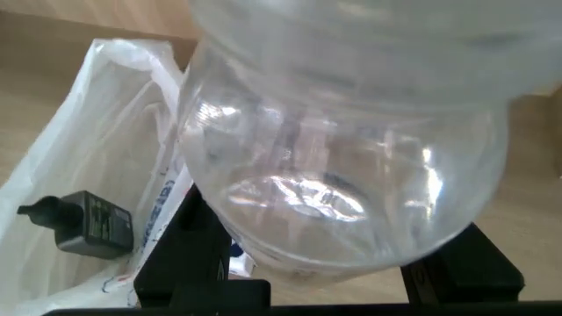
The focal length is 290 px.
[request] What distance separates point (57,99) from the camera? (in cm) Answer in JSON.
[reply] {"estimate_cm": 54.9}
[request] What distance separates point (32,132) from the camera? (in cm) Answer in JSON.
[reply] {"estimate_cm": 51.4}
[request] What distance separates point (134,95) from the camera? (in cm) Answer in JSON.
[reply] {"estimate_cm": 45.3}
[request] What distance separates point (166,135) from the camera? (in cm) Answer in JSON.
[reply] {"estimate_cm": 47.9}
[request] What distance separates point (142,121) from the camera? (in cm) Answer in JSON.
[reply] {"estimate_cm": 48.2}
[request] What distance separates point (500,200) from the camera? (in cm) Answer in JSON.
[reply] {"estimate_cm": 39.5}
